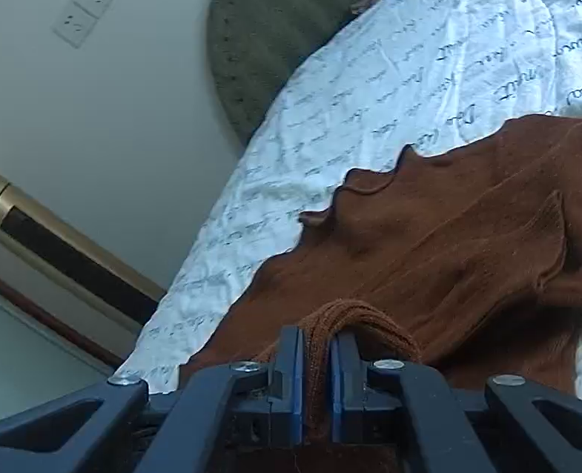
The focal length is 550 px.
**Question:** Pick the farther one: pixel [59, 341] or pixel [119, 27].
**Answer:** pixel [59, 341]

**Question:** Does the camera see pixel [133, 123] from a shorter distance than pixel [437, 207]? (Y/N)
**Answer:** N.

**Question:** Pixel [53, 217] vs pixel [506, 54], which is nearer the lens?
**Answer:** pixel [506, 54]

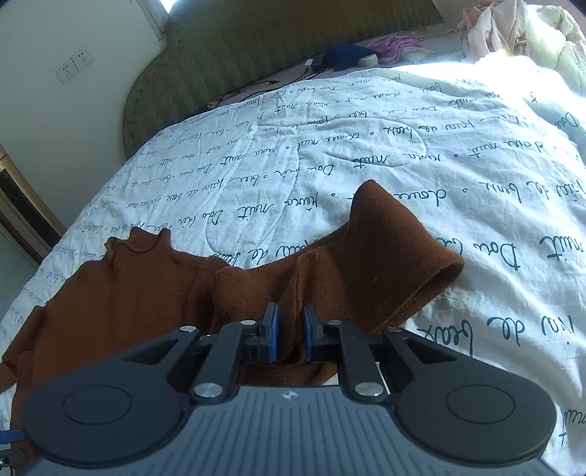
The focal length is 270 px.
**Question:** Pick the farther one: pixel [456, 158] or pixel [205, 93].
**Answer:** pixel [205, 93]

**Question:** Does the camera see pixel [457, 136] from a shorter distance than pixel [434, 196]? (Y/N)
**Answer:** N.

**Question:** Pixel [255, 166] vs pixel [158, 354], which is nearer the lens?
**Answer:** pixel [158, 354]

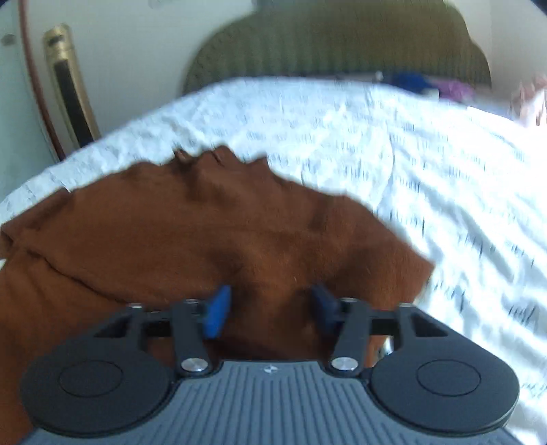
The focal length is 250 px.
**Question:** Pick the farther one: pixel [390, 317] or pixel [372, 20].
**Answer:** pixel [372, 20]

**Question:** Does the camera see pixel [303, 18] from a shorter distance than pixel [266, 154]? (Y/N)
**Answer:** N.

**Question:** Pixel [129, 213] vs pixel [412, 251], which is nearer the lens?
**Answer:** pixel [412, 251]

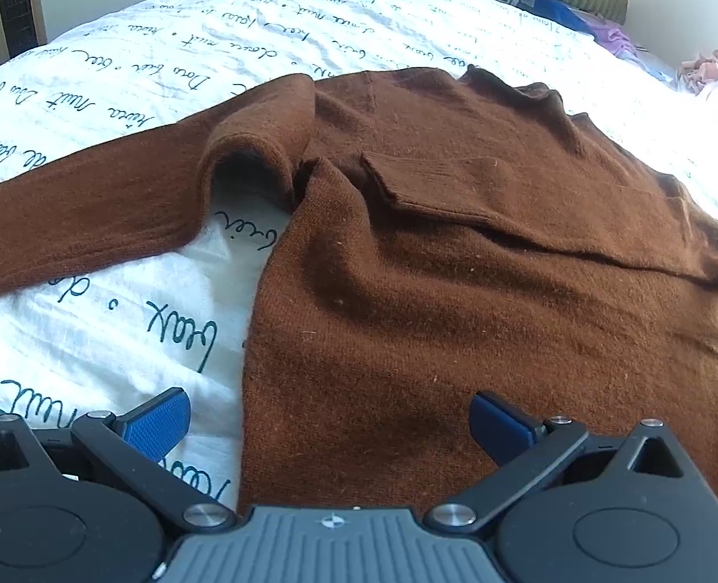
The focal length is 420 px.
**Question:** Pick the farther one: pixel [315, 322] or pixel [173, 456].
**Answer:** pixel [315, 322]

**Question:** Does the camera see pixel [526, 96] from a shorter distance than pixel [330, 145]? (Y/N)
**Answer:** N.

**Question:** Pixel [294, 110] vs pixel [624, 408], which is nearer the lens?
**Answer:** pixel [624, 408]

